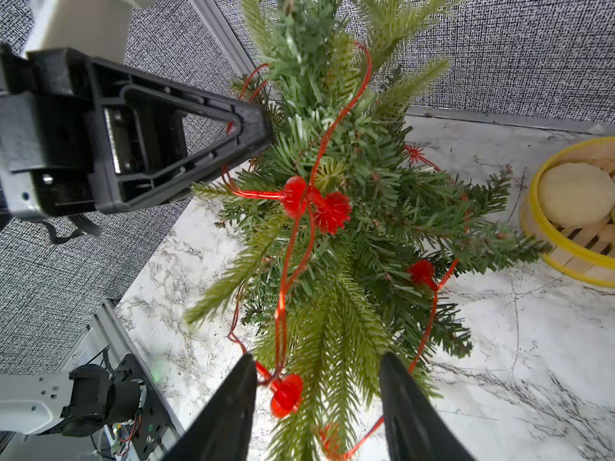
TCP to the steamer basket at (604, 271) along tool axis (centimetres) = 17.3
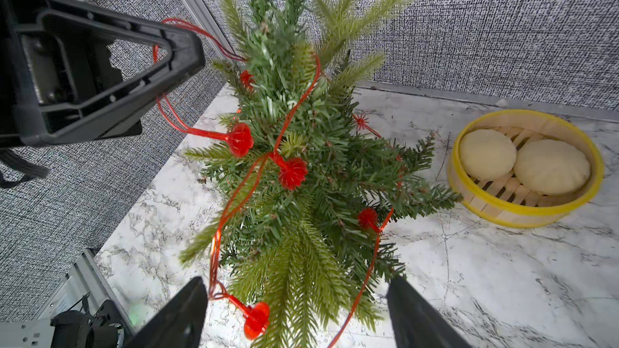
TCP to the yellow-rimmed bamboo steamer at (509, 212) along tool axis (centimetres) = 19.4
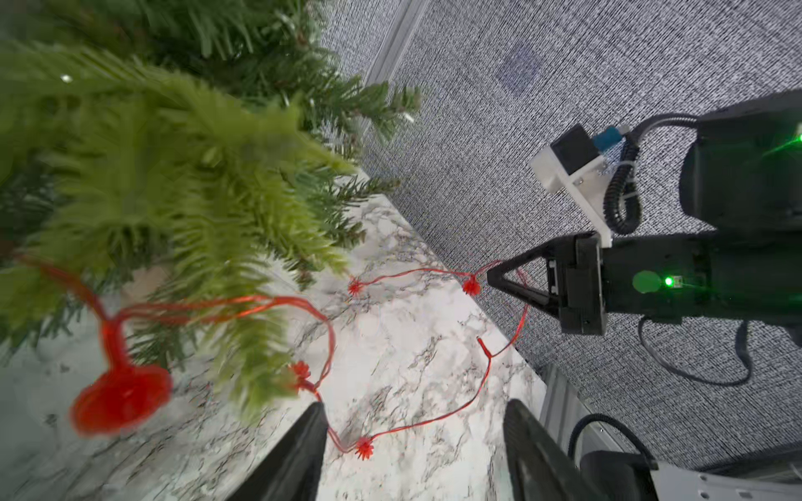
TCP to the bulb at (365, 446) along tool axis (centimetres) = 11.7
